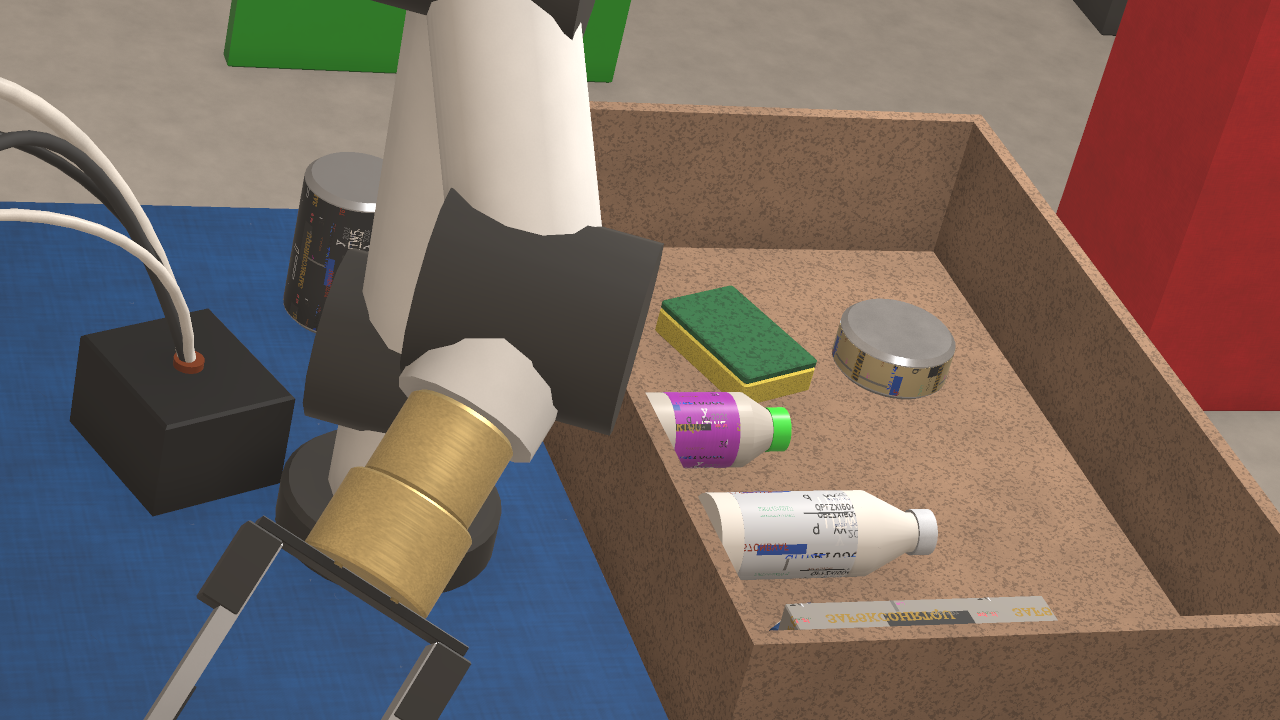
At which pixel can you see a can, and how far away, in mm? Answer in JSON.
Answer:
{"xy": [893, 349], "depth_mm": 2084}

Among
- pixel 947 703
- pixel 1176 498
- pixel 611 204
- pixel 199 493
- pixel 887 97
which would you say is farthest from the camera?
pixel 887 97

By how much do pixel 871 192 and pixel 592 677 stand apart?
23.51 inches

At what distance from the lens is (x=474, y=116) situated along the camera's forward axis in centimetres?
152.4

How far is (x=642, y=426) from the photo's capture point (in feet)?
5.885

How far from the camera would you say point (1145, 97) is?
12.892 feet

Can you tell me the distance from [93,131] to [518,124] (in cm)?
261.0

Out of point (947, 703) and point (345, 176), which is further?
point (345, 176)

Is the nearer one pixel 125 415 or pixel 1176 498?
pixel 125 415

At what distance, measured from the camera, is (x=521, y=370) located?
1.502m

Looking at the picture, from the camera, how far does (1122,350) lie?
201.8 centimetres

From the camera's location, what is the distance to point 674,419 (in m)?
1.932

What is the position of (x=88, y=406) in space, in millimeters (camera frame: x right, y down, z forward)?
(-346, 29, 1845)

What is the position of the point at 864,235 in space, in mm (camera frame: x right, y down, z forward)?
(172, -96, 2255)

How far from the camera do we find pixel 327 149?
4.123 meters

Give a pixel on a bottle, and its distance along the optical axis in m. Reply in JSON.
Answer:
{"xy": [815, 532], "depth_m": 1.858}

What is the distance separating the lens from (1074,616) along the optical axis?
1923 millimetres

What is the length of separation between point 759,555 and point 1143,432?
1.024 ft

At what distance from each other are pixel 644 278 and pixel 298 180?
101.63 inches
